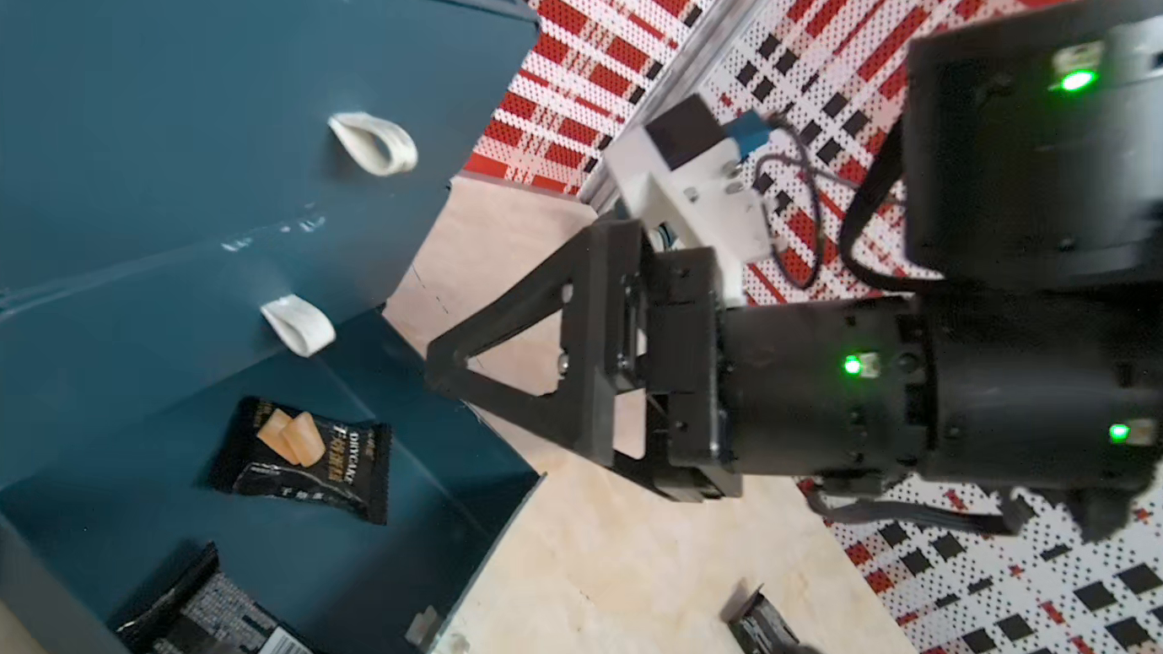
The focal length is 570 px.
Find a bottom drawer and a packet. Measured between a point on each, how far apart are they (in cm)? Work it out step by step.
Bottom drawer: at (88, 532), depth ≈ 23.1 cm
Packet: at (347, 478), depth ≈ 28.9 cm
Offset in the image plane ≈ 9.1 cm
Depth offset = 28.9 − 23.1 = 5.8 cm
Straight-line distance = √(offset in the image plane² + depth offset²) = √(9.1² + 5.8²) = 10.8 cm
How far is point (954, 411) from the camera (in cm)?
15.6
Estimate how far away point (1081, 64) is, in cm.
12.0
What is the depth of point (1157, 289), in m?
0.140
